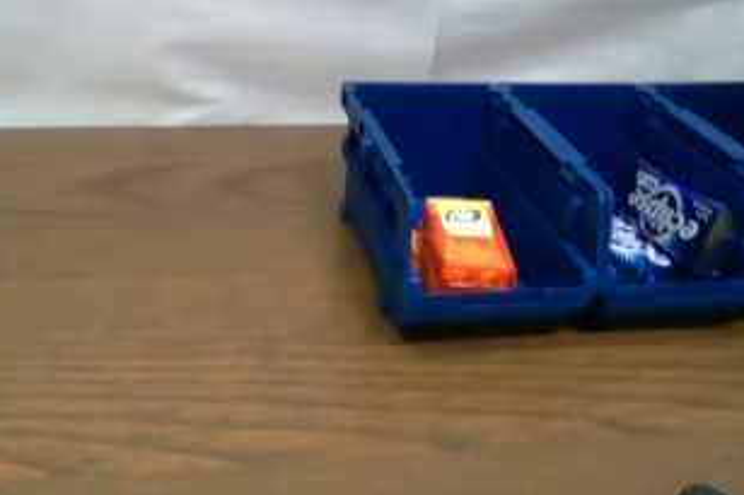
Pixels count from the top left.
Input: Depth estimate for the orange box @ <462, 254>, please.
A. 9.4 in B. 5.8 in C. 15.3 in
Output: C. 15.3 in
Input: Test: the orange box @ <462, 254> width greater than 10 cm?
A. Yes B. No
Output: B. No
